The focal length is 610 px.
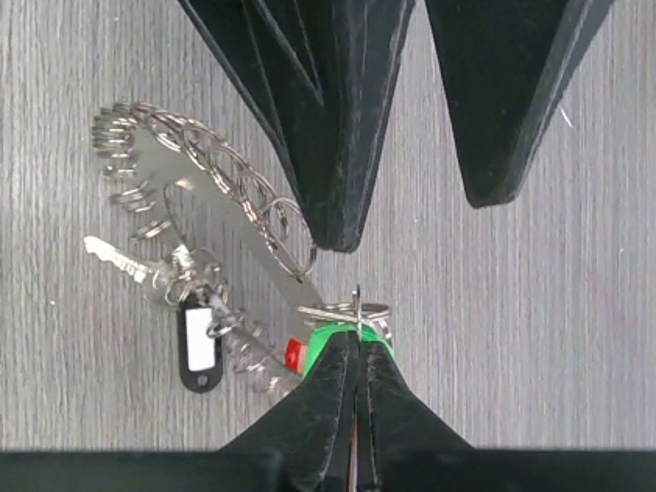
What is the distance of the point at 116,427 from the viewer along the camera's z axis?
284 mm

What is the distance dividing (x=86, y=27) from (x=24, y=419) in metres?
0.176

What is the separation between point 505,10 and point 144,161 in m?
0.191

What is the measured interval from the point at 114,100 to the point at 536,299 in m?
0.281

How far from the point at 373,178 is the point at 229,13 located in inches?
1.89

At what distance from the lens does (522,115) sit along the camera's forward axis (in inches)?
6.06

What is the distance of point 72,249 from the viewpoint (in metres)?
0.279

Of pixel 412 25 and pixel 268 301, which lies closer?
pixel 268 301

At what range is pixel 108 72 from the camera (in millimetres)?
288

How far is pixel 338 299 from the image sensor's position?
0.335 m

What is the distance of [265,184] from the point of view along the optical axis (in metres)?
0.317

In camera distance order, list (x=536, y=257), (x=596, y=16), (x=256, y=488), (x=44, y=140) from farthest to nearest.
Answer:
(x=536, y=257) > (x=44, y=140) > (x=596, y=16) > (x=256, y=488)

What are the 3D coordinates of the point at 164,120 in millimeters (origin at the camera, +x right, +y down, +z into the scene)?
(-77, -59, 296)

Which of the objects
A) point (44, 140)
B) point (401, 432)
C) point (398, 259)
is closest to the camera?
point (401, 432)

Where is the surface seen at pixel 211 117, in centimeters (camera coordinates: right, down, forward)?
(-5.7, -6.3, 30.7)

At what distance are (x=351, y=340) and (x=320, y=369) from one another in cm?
2.2

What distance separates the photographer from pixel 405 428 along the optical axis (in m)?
0.085

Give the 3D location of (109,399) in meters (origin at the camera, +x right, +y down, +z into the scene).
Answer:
(-0.100, 0.071, 0.283)

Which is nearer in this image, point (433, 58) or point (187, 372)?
point (187, 372)

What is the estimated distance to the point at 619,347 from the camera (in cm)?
43.5

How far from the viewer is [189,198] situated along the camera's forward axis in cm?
30.0

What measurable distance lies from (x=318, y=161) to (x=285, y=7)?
1.22 inches

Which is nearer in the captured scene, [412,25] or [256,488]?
[256,488]
